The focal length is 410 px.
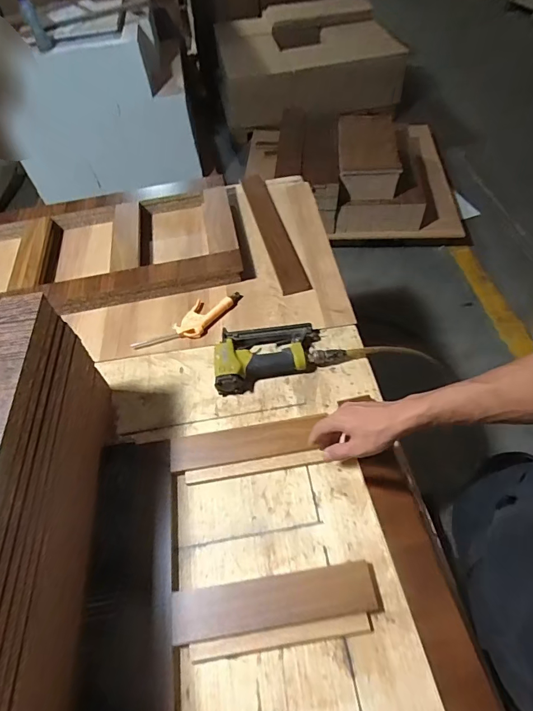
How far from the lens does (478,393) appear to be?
468 mm

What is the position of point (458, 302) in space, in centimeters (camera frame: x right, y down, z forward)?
(96.1, -26.5, 205.2)

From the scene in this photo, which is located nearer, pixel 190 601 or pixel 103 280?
pixel 190 601

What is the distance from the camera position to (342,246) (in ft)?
7.443

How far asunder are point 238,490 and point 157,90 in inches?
91.57

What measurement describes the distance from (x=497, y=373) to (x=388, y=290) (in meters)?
1.677

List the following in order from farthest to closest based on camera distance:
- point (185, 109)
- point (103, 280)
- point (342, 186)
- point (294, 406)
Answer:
point (185, 109) → point (342, 186) → point (103, 280) → point (294, 406)

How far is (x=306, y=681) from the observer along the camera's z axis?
1.657 feet

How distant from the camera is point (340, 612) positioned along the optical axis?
21.06 inches

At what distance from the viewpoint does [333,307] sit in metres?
0.882

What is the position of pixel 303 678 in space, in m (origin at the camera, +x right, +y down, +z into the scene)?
(0.046, 0.400, 0.506)

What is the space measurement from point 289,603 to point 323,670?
84mm

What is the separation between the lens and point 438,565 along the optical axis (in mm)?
562

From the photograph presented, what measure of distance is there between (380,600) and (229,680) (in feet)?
0.713

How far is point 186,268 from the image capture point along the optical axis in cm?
90.9

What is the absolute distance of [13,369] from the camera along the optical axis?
1.652ft

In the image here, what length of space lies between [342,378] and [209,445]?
27.5 cm

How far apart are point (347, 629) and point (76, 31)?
258.1 cm

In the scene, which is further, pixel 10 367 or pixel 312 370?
pixel 312 370

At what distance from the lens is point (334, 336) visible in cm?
82.9

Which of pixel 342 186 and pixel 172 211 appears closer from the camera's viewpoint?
pixel 172 211

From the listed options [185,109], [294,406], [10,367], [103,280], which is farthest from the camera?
[185,109]

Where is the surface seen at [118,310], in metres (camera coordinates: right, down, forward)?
(-0.329, -0.100, 0.910)
